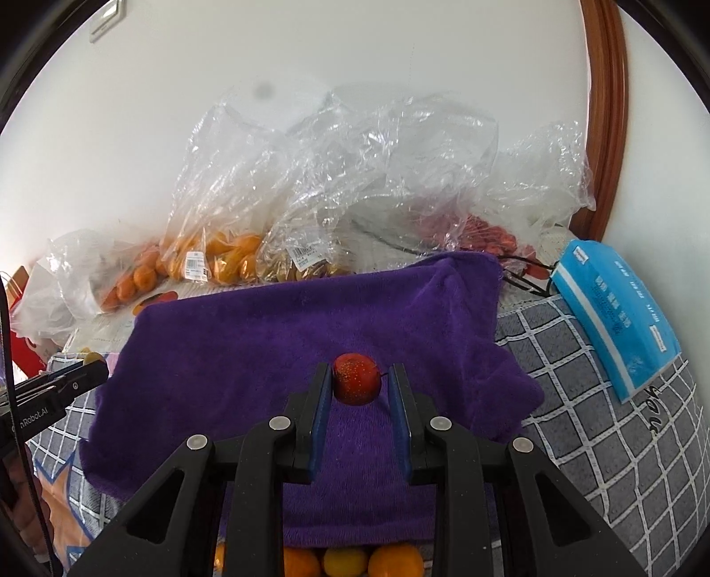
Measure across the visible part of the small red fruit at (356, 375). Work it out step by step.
True size ~ 2.4 cm
Edge pixels: (356, 353), (358, 406)
Apparent size = sqrt((358 - 356)**2 + (406 - 353)**2) = 53 px
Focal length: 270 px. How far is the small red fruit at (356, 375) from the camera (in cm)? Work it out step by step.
Depth = focal length * true size / apparent size = 270 * 2.4 / 53 = 12.2 cm
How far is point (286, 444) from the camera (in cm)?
7.0
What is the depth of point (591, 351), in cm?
17.8
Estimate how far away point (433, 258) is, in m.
0.261
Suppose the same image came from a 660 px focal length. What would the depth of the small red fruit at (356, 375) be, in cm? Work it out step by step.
Depth = focal length * true size / apparent size = 660 * 2.4 / 53 = 29.9 cm
